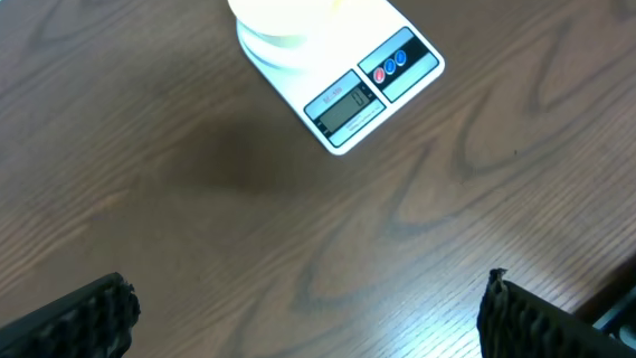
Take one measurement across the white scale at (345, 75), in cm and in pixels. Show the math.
Real size ≈ 15.2 cm
Edge pixels: (282, 96), (390, 4)
Size in pixels = √((390 - 282)² + (96 - 4)²) = 142 px
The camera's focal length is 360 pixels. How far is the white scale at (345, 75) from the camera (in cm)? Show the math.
Distance = focal length · real size / size in pixels = 360 · 15.2 / 142 = 38.5 cm
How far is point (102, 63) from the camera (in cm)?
44.7
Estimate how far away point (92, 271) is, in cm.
39.2
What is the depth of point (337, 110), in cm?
37.3
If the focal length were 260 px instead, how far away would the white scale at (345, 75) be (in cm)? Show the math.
Distance = focal length · real size / size in pixels = 260 · 15.2 / 142 = 27.8 cm
